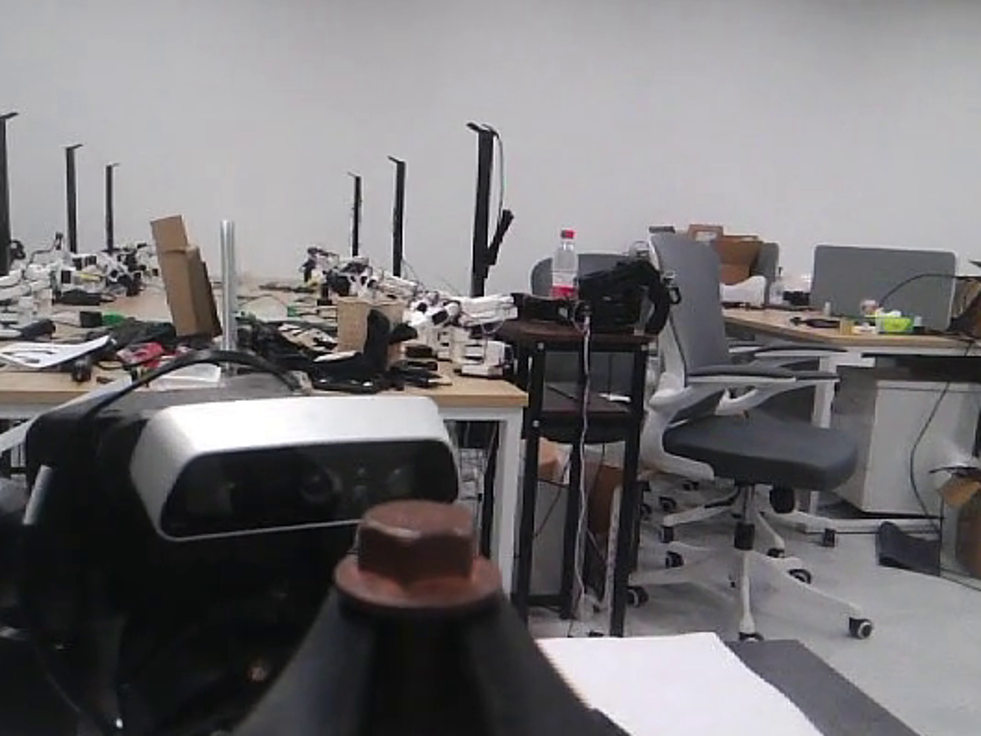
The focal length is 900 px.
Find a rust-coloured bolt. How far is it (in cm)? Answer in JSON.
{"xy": [416, 560], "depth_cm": 10.4}
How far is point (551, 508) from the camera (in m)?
2.576
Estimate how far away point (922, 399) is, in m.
3.492
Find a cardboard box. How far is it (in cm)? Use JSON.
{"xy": [976, 505], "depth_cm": 314.4}
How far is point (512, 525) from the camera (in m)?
2.055
